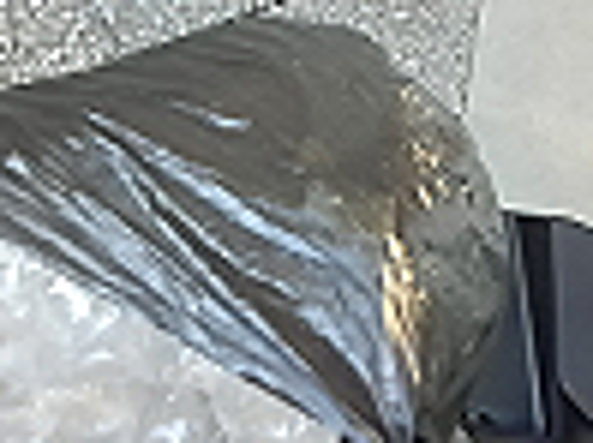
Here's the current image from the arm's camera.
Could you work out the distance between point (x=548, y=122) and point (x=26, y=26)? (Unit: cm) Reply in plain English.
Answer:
The Euclidean distance from point (x=548, y=122) to point (x=26, y=26) measures 93.9 centimetres.
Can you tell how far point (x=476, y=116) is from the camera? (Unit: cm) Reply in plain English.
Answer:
The distance between the lens and point (x=476, y=116) is 101.3 centimetres.
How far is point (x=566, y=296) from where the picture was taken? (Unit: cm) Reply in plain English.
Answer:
Point (x=566, y=296) appears at a camera distance of 60.5 centimetres.
